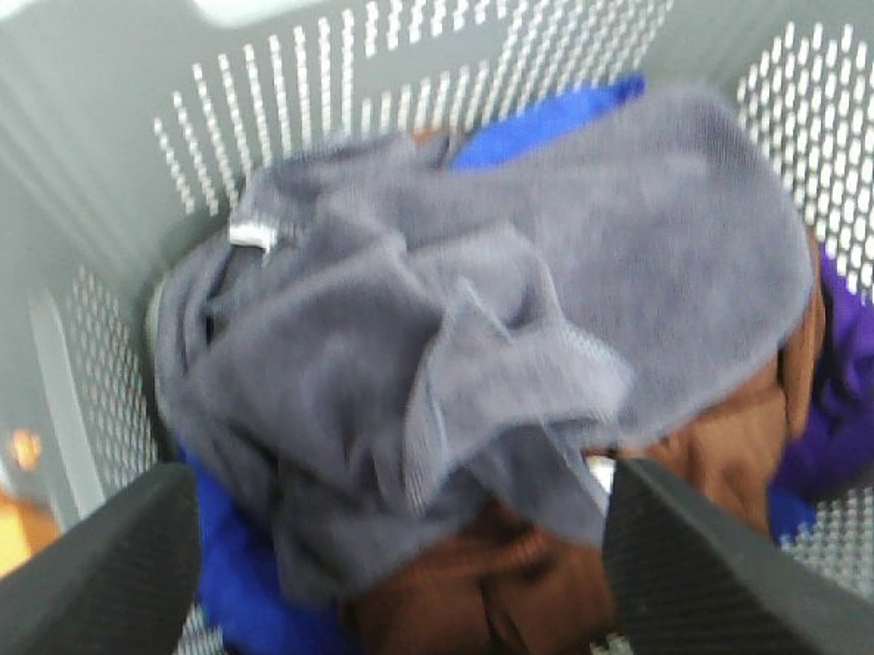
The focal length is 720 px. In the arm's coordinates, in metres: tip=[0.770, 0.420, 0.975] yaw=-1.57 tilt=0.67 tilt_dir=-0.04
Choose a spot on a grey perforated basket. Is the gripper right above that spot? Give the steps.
Grey perforated basket: at (109, 124)
Where the gripper would land: (376, 534)
Gap right in the image ≈ -0.099 m
Gap up in the image ≈ 0.140 m
Image right, in the arm's axes = (cos(yaw), sin(yaw)) = (cos(-1.57), sin(-1.57)) = (0.001, -1.000)
Image up, in the arm's axes = (-sin(yaw), cos(yaw)) = (1.000, 0.001)
Move = gap right × image right + gap up × image up = -0.099 × (0.001, -1.000) + 0.140 × (1.000, 0.001) = (0.140, 0.099) m
Target = tip + move = (0.770, 0.420) + (0.140, 0.099) = (0.910, 0.519) m
Length of the move = √(0.140² + 0.099²) = 0.171 m
Lined up (within 0.02 m)? 0.171 ≥ 0.02, so no
